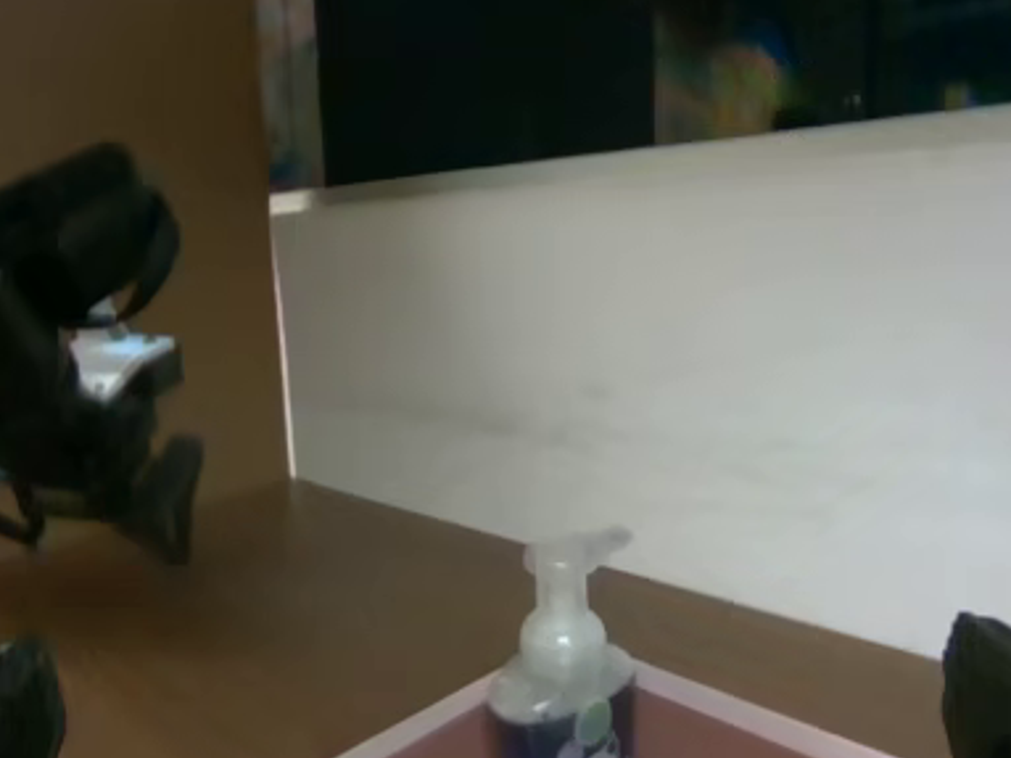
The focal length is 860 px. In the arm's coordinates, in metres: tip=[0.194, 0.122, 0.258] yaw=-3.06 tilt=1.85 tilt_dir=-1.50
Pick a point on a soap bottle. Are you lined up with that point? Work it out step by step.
Soap bottle: pixel (560, 698)
Spot straight below the gripper: below the picture
Offset right in the picture ≈ 0.033 m
Offset up in the picture ≈ 0.292 m
Picture right, in the arm's axes = (cos(yaw), sin(yaw)) = (cos(-3.06), sin(-3.06)) = (-0.997, -0.082)
Picture up, in the arm's axes = (-sin(yaw), cos(yaw)) = (0.082, -0.997)
Move = offset right · picture right + offset up · picture up = 0.033 · (-0.997, -0.082) + 0.292 · (0.082, -0.997) = (-0.009, -0.294) m
New position = tip + move = (0.194, 0.122) + (-0.009, -0.294) = (0.185, -0.172) m
Distance to move = √((-0.009)² + (-0.294)²) = 0.294 m
Lined up (within 0.02 m)? 0.294 ≥ 0.02, so no
